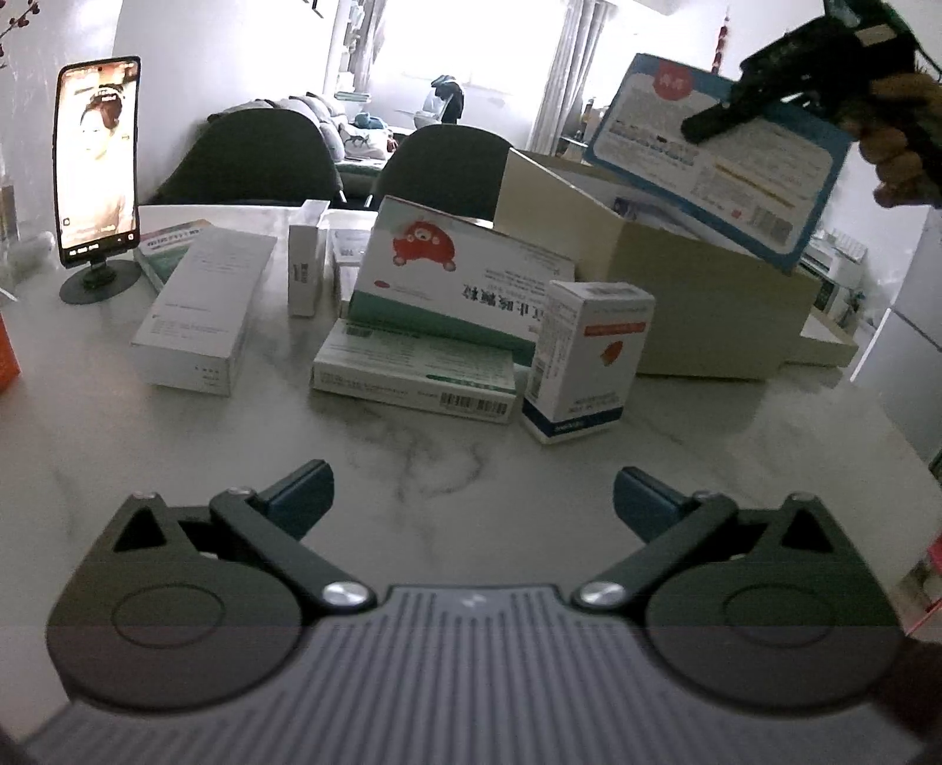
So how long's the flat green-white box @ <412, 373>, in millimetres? 112 mm
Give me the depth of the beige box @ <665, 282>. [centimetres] 28.0 cm
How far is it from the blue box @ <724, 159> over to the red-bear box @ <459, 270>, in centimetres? 18.7 cm
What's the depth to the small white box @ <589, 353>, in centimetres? 21.8 cm
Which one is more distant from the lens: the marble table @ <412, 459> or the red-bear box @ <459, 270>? The red-bear box
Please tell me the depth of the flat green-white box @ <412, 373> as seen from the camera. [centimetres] 23.6 cm
